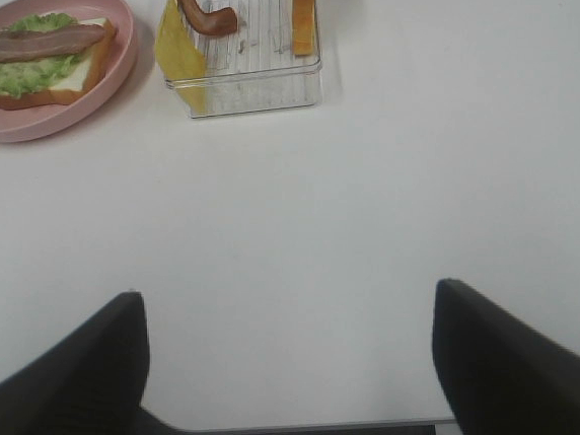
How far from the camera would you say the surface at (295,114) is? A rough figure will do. 433 mm
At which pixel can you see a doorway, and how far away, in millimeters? no doorway visible
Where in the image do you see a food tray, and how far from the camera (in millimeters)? (252,90), 414 mm
